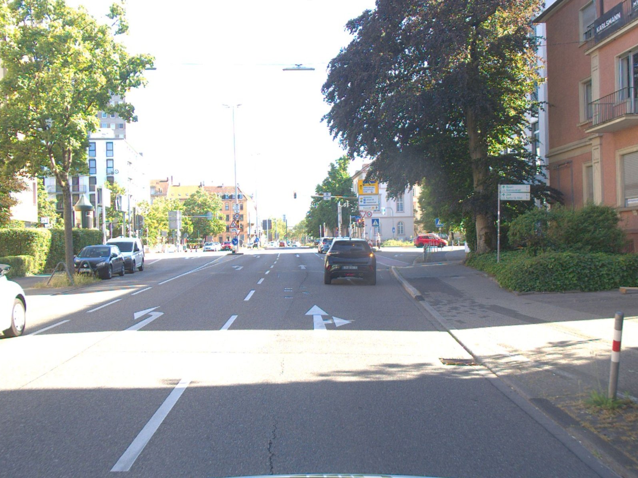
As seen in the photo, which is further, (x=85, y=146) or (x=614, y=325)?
(x=85, y=146)

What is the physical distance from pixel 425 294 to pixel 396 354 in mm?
8519

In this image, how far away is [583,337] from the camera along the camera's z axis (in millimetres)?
9695

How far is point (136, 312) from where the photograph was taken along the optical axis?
1386 centimetres

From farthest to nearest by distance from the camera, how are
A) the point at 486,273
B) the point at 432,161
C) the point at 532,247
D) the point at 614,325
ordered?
the point at 432,161 → the point at 486,273 → the point at 532,247 → the point at 614,325

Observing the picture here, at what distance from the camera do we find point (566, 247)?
1915 centimetres

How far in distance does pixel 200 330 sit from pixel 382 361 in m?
3.87

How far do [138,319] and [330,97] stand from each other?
66.8ft

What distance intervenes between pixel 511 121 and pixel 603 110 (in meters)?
4.22

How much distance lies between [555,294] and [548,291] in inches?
24.3

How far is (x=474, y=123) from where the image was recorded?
30516 millimetres

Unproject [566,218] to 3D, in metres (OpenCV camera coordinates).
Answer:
(8.17, -0.65, 21.40)

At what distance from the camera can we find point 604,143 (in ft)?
82.3

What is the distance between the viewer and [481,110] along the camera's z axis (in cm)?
2661

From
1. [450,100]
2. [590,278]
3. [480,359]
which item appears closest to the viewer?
[480,359]

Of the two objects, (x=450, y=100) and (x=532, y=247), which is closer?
(x=532, y=247)

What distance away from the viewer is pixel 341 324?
1184 cm

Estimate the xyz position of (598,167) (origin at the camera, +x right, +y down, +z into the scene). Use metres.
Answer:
(10.93, -2.67, 25.35)

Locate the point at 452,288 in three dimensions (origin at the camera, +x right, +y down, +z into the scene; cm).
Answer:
(378, 132, 1829)

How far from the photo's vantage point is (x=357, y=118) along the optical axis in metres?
28.0

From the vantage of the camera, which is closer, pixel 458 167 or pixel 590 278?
pixel 590 278

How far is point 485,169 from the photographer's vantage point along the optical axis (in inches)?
1173

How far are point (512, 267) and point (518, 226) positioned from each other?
1928 mm
